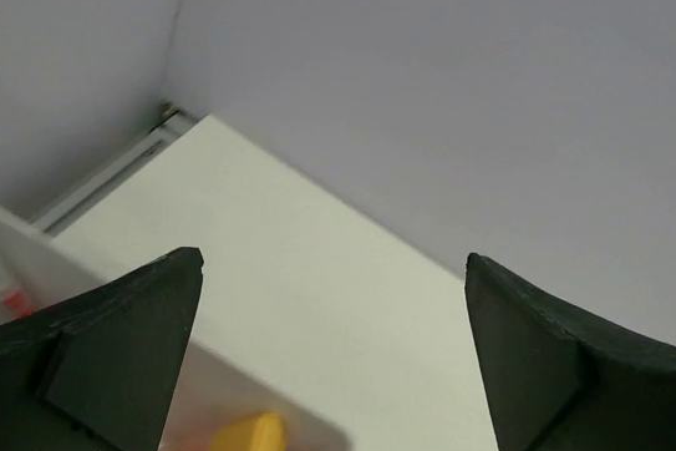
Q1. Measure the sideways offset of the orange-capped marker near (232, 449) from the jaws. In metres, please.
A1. left 0.044

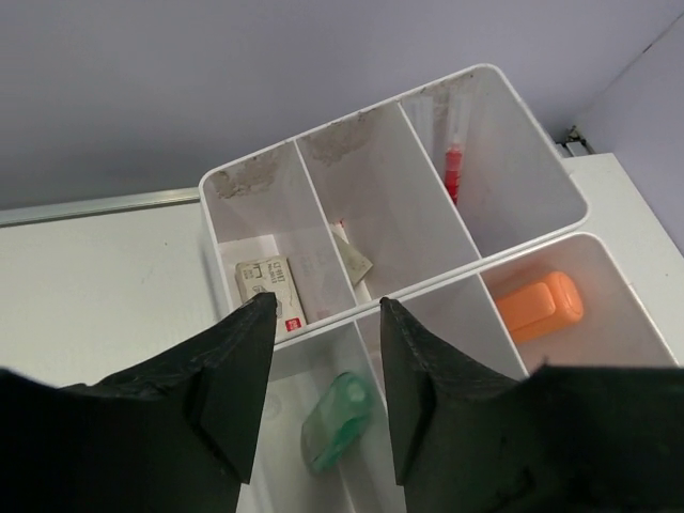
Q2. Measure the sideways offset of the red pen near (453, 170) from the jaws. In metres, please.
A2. right 0.066

